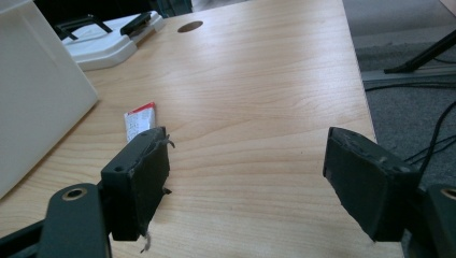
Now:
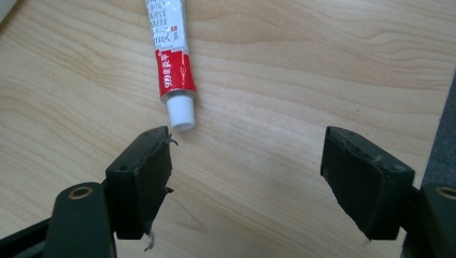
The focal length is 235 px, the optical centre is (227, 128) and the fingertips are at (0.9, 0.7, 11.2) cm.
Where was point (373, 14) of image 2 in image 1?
[291, 92]
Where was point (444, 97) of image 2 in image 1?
[370, 121]
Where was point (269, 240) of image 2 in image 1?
out of view
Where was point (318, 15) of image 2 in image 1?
[251, 105]
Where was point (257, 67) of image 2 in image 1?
[211, 148]
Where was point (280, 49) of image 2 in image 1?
[227, 132]
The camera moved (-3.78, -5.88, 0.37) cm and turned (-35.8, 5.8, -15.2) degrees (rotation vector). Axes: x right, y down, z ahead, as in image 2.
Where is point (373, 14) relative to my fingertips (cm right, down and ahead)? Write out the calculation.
In image 1: (291, 92)
Lens distortion: small
With the camera's turn undone = (291, 92) rotated by (35.8, -5.8, 15.2) degrees = (316, -71)
Disparity in y = -71 − 14 = -85 px
Pixels from centre = -71 − 128 = -199 px
Depth = (focal length × move down − pixels from centre × move ahead) ÷ disparity = (235 × (-5.88) − (-199) × 0.37) ÷ (-85) = (-1381.8 − (-73.63)) ÷ (-85) = -1308.17 ÷ (-85) = 15.4 cm
Right of the camera ≈ 9.7 cm
Down from the camera ≈ -7.6 cm
From the fingertips = (right, down, depth) − fingertips = (9.7, -7.6, 15.4) − (0.9, 0.7, 11.2) = (8.8, -8.3, 4.2) cm
Between the fingers? no
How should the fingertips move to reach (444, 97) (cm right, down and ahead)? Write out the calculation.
In image 1: (370, 121)
Lens distortion: small
With the camera's turn undone = (370, 121) rotated by (35.8, -5.8, 15.2) degrees = (379, 1)
Disparity in y = 1 − 97 = -96 px
Pixels from centre = 1 − 128 = -127 px
Depth = (focal length × move down − pixels from centre × move ahead) ÷ disparity = (235 × (-5.88) − (-127) × 0.37) ÷ (-96) = (-1381.8 − (-46.99)) ÷ (-96) = -1334.81 ÷ (-96) = 13.9 cm
Right of the camera ≈ 13.0 cm
Down from the camera ≈ -1.9 cm
From the fingertips = (right, down, depth) − fingertips = (13.0, -1.9, 13.9) − (0.9, 0.7, 11.2) = (12.1, -2.6, 2.7) cm
Between the fingers? no
